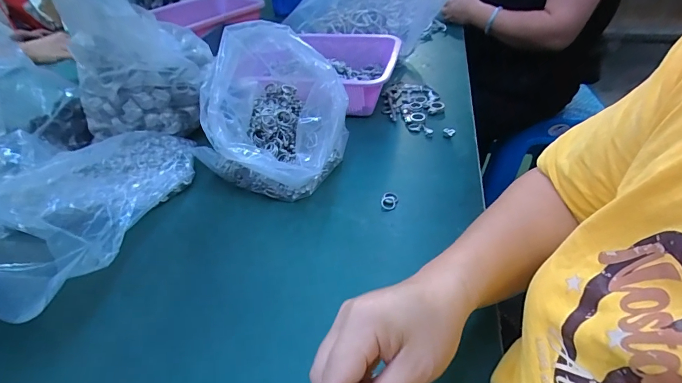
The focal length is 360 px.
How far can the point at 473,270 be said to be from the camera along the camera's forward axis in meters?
0.26

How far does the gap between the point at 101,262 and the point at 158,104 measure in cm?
26.5

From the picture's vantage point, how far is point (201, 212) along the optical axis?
494mm

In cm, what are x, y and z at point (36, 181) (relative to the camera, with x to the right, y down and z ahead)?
(-32.1, -1.1, 37.5)

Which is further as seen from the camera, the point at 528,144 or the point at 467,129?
the point at 528,144

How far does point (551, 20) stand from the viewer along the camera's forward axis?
74.0cm

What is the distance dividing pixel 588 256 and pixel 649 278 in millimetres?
39

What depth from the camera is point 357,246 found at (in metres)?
0.42

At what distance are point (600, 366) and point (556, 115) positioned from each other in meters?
0.98

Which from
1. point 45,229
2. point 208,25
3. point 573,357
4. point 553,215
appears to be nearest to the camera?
point 573,357

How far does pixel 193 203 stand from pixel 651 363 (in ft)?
1.65

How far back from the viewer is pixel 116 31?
0.47 m

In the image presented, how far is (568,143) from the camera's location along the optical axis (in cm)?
30.3

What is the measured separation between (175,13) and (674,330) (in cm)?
110.5

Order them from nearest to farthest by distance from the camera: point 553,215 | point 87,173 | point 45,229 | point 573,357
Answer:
point 573,357
point 553,215
point 45,229
point 87,173

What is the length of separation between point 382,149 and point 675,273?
1.410 ft

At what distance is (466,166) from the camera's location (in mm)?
510

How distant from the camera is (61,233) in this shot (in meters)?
0.38

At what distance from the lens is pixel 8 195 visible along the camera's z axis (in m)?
0.36

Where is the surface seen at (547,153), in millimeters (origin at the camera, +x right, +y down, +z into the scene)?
(184, -34, 316)

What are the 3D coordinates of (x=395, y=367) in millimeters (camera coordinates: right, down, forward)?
(32, 105, 211)

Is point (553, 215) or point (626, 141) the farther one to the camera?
point (553, 215)

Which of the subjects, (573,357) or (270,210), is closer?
(573,357)
